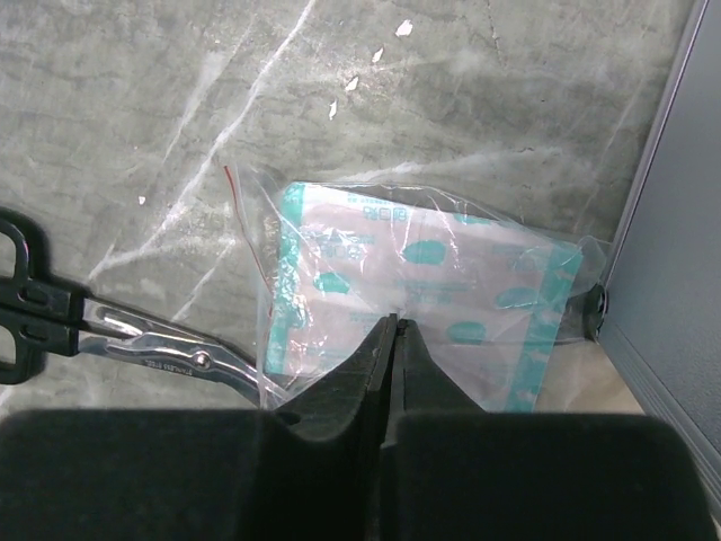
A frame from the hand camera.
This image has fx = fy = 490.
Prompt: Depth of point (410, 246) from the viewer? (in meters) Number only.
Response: 0.145

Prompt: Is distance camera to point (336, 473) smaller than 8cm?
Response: Yes

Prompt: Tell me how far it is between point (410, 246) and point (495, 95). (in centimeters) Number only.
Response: 4.9

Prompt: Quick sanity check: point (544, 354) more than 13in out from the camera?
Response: No

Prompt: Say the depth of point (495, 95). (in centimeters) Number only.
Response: 13.2

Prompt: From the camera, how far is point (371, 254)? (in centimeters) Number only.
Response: 14.8

